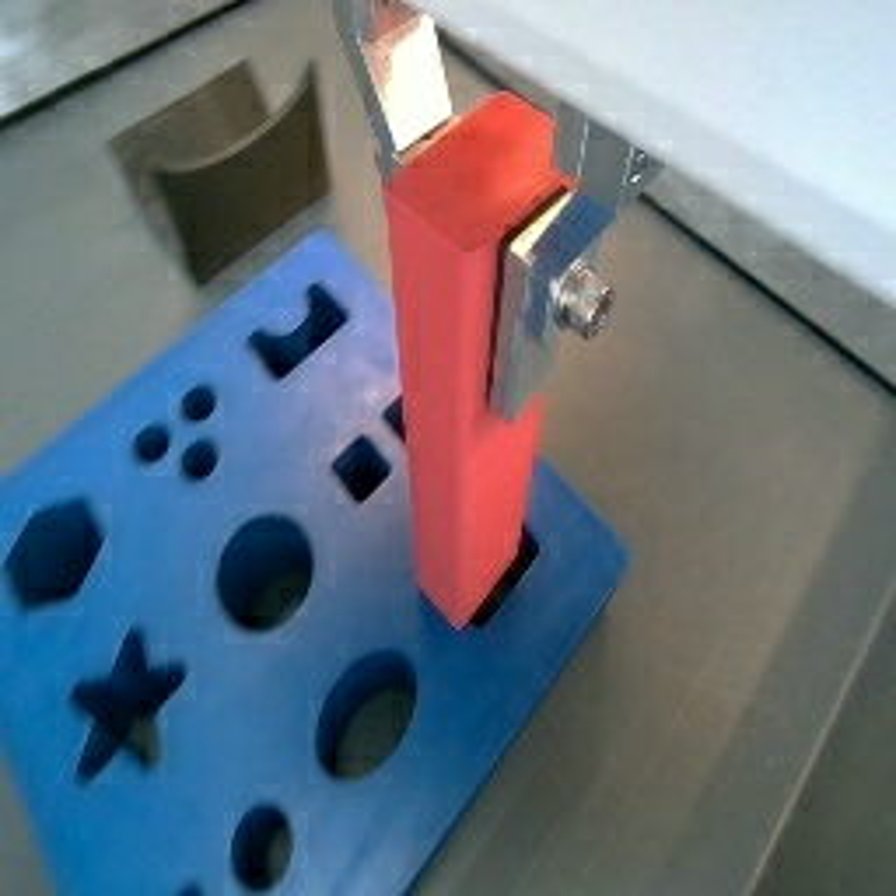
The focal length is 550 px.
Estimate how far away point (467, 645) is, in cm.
22.8
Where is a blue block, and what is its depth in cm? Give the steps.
Position in the image: (211, 575)
Endpoints: (71, 432), (446, 829)
Size in pixels = √((446 − 71)² + (829 − 432)²) = 546 px
True size ≈ 22.6 cm
Distance from the camera = focal length × true size / size in pixels = 550 × 22.6 / 546 = 22.8 cm
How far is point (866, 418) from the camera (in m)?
0.336
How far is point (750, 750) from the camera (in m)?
0.258
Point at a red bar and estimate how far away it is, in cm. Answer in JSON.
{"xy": [453, 211], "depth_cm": 11.7}
